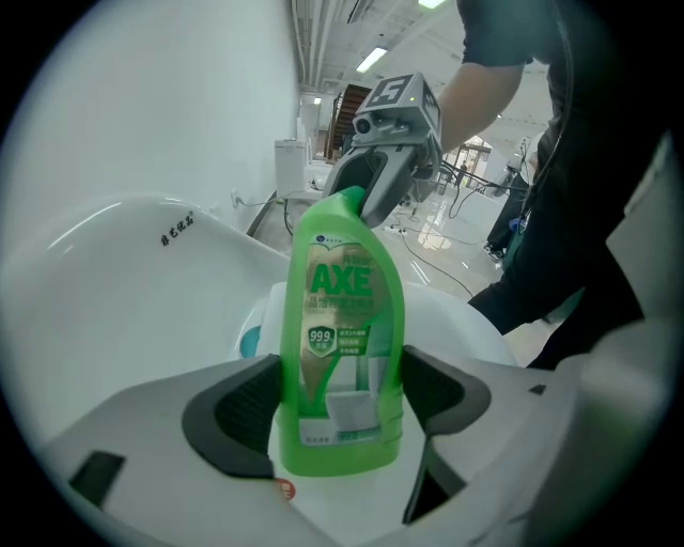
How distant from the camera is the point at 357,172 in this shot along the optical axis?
7.17 inches

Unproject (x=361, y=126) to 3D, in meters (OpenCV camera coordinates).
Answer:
(0.022, -0.174, 0.151)

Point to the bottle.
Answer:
(342, 332)

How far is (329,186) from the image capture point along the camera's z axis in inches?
7.11

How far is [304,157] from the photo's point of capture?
94.3 cm

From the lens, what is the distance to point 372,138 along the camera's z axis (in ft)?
0.497

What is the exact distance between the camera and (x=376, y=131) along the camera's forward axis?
0.144 meters

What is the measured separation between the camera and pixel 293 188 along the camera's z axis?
1072 mm

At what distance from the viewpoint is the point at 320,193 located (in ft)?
3.765

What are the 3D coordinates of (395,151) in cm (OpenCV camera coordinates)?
(5.2, -12.1, 13.3)

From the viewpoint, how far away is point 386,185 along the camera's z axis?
0.122 metres

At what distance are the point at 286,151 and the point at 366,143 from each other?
1.056m
